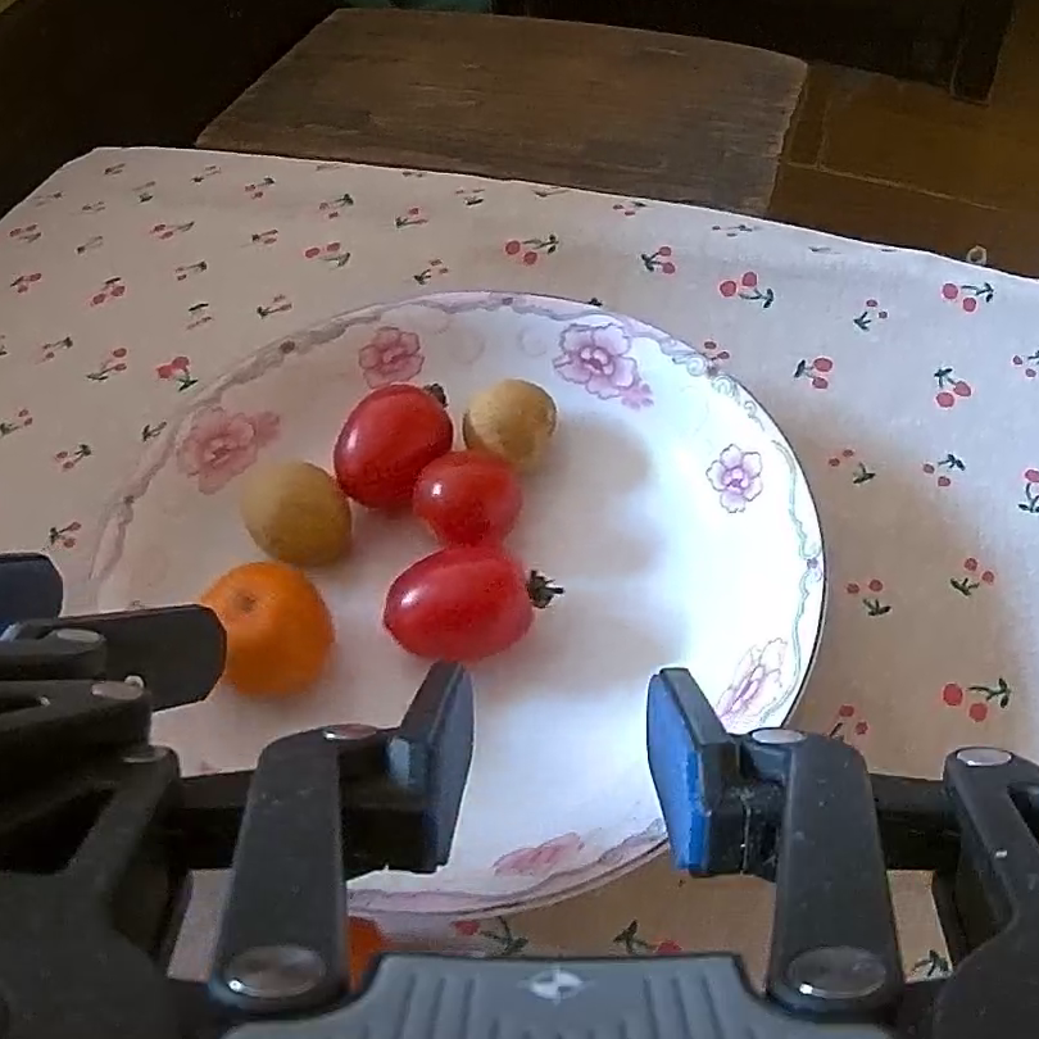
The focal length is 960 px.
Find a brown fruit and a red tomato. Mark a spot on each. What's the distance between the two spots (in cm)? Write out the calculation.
Brown fruit: at (291, 504), depth ~ 24.8 cm
Red tomato: at (399, 429), depth ~ 25.9 cm
Offset in the image plane ~ 3.4 cm
Depth offset = 25.9 - 24.8 = 1.1 cm
Distance = sqrt(offset in the image plane**2 + depth offset**2) = sqrt(3.4**2 + 1.1**2) = 3.6 cm
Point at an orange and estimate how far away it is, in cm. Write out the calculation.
Pixel: (271, 608)
Opposite edges: (249, 563), (293, 693)
Span in pixels = sqrt((293 - 249)**2 + (693 - 563)**2) = 137 px
True span ~ 3.4 cm
Distance = focal length * true span / span in pixels = 960 * 3.4 / 137 = 23.8 cm
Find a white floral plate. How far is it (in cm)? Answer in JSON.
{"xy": [670, 509], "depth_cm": 26.3}
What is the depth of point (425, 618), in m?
0.23
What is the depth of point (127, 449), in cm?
30.0
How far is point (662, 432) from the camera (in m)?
0.27
